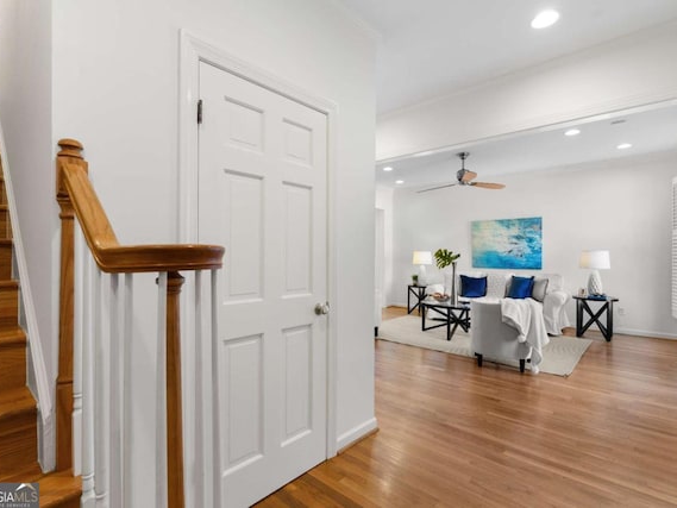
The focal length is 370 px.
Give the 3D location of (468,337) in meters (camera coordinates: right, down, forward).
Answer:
(1.85, 1.18, 5.27)

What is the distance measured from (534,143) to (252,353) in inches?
177

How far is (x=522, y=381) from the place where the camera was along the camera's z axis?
353 centimetres

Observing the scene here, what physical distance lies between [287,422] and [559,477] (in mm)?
1523

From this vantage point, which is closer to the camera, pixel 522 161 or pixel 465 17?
pixel 465 17

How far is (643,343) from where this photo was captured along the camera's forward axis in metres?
5.00

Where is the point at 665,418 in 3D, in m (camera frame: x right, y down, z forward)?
(2.44, 1.22, 2.75)

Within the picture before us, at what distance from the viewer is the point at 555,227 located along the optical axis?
618 centimetres

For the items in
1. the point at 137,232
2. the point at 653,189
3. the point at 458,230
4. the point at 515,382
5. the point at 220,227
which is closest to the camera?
the point at 137,232

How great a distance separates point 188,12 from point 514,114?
8.50ft

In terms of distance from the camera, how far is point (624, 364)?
4044 millimetres

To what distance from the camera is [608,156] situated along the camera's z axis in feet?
18.0

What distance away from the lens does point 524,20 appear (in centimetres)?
245

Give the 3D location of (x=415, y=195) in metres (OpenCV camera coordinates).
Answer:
(1.67, -1.25, 8.00)

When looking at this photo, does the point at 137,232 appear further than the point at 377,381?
No

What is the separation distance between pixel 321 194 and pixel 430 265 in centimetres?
615

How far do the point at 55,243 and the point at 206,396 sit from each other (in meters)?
0.83

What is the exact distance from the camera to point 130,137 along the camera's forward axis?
140 cm

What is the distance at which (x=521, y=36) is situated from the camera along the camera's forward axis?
8.58 feet

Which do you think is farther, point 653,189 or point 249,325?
point 653,189

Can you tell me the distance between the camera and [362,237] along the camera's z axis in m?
2.48

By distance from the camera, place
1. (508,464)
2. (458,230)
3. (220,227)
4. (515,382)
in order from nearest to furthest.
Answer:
(220,227) < (508,464) < (515,382) < (458,230)

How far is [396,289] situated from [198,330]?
25.5ft
